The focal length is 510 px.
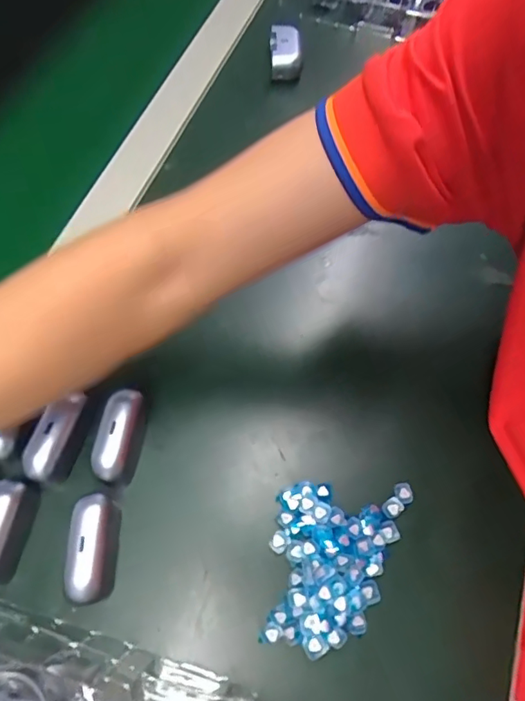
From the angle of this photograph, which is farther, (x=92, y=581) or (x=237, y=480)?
(x=237, y=480)

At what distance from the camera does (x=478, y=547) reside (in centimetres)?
31.4

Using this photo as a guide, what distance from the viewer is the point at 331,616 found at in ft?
0.955

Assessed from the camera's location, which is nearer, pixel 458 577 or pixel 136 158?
pixel 458 577

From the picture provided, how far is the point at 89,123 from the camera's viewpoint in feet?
3.386

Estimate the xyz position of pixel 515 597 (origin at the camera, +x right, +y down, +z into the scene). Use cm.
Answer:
(15.0, 14.6, 30.0)

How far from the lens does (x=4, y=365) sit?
0.758 ft

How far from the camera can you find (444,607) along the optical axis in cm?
29.9

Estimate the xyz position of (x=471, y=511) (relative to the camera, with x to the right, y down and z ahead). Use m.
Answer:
(0.135, 0.104, 0.326)

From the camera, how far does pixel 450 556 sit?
0.314 meters

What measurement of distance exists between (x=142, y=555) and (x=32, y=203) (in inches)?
28.18

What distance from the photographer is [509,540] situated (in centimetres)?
31.3

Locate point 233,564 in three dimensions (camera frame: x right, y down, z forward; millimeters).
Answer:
(-32, 241, 573)

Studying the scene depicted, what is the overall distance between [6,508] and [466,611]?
27.5 centimetres

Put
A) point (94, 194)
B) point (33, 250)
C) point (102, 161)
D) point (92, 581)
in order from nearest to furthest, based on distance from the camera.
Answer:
1. point (92, 581)
2. point (94, 194)
3. point (33, 250)
4. point (102, 161)

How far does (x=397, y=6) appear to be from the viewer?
53.8 cm

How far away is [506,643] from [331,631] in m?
0.101

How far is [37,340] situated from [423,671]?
0.272 metres

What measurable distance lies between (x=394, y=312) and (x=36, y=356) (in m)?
0.280

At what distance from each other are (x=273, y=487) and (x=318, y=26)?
513 mm

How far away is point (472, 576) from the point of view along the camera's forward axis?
30.6 cm

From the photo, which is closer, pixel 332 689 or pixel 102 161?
pixel 332 689

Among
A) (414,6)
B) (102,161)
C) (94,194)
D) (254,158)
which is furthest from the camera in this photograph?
(102,161)
